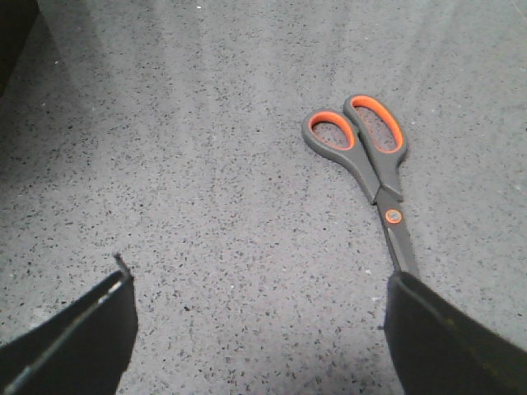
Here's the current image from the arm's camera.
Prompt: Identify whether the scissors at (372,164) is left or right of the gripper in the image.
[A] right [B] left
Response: A

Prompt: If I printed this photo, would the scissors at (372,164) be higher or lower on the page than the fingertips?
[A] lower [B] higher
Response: B

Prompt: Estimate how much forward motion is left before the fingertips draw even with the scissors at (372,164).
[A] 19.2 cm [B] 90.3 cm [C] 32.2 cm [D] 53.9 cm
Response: A

